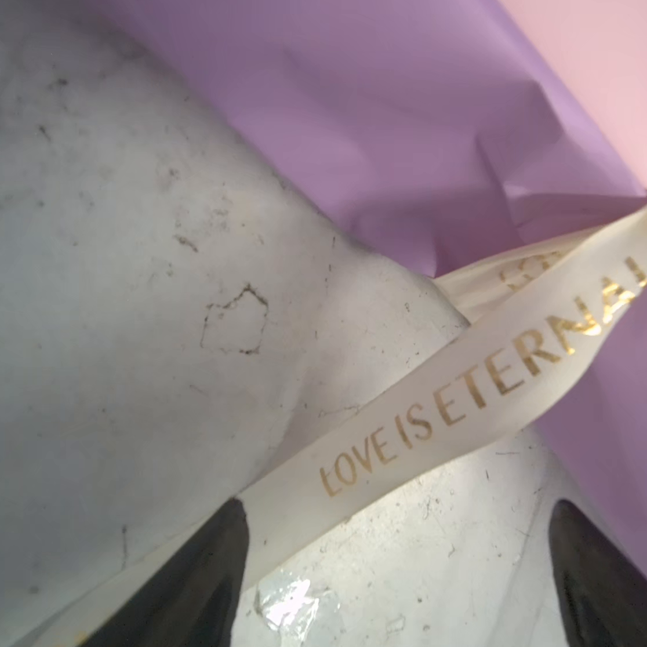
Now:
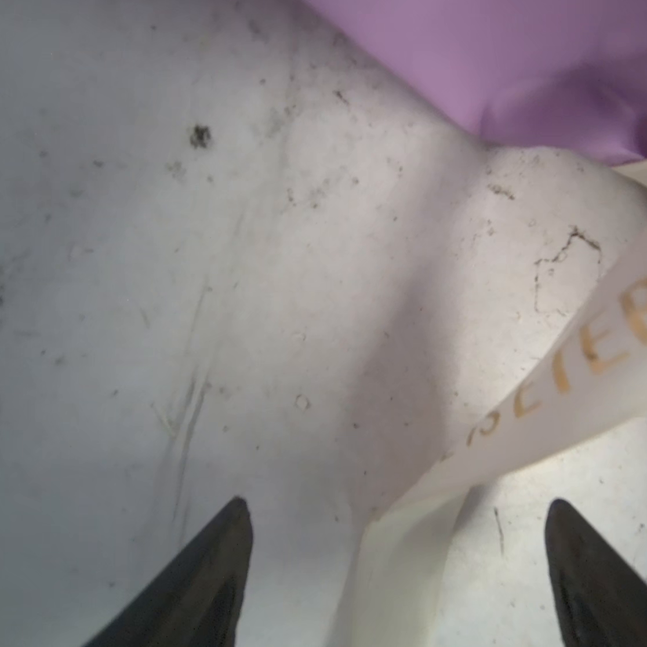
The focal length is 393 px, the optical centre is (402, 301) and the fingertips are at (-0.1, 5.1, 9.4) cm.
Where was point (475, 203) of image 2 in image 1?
[159, 246]
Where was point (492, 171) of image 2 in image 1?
[181, 224]
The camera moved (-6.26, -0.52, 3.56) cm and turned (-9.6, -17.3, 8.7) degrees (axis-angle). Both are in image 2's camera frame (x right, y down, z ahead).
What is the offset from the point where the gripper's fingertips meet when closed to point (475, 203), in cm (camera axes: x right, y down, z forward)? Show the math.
Same point in image 1: (159, 246)
Lens distortion: small
Corrected for the turn = (159, 246) rotated by (9.6, 17.3, -8.7) degrees = (287, 214)
Parallax in x = 287 - 475 = -188 px
Pixels from centre = 287 - 402 = -115 px
Depth = (focal length * move right - pixels from centre * move ahead) / parallax = (393 * (-6.26) - (-115) * 3.56) / (-188) = (-2460.18 - (-409.4)) / (-188) = -2050.78 / (-188) = 10.9 cm
Right of the camera = (x - centre x) * depth / focal length = (475 - 402) * 10.9 / 393 = 2.0 cm
Down from the camera = (y - centre y) * depth / focal length = (203 - 301) * 10.9 / 393 = -2.7 cm
From the fingertips = (right, down, depth) - fingertips = (2.0, -2.7, 10.9) - (-0.1, 5.1, 9.4) = (2.1, -7.8, 1.5) cm
Between the fingers? no
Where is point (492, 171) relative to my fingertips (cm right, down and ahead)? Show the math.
Same point in image 1: (181, 224)
Lens distortion: small
Corrected for the turn = (181, 224) rotated by (9.6, 17.3, -8.7) degrees = (300, 190)
Parallax in x = 300 - 492 = -192 px
Pixels from centre = 300 - 402 = -102 px
Depth = (focal length * move right - pixels from centre * move ahead) / parallax = (393 * (-6.26) - (-102) * 3.56) / (-192) = (-2460.18 - (-363.12)) / (-192) = -2097.06 / (-192) = 10.9 cm
Right of the camera: about 2.5 cm
Down from the camera: about -3.4 cm
From the fingertips = (right, down, depth) - fingertips = (2.5, -3.4, 10.9) - (-0.1, 5.1, 9.4) = (2.6, -8.5, 1.5) cm
Between the fingers? no
